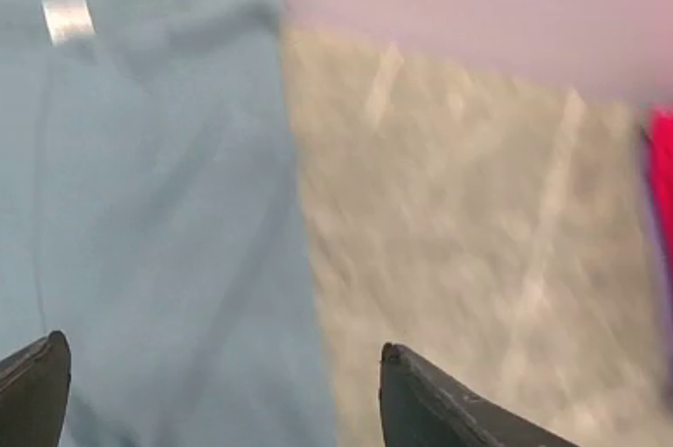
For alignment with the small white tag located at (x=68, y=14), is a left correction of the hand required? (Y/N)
Y.
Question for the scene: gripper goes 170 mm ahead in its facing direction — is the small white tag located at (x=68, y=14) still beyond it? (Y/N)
Y.
